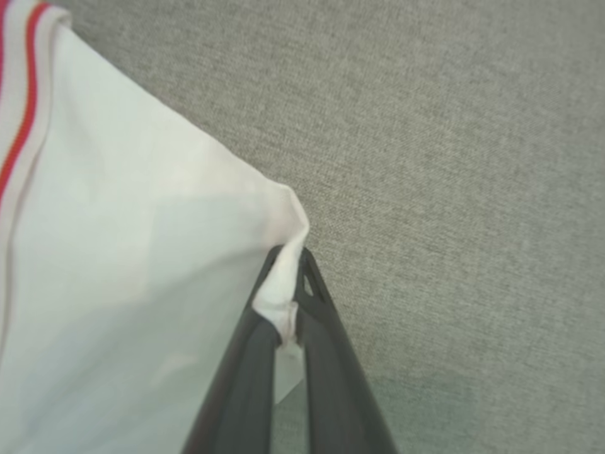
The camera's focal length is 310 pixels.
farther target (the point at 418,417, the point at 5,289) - The point at 418,417.
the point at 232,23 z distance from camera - 10.6 cm.
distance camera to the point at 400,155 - 11.6 cm.
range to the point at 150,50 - 9.9 cm.
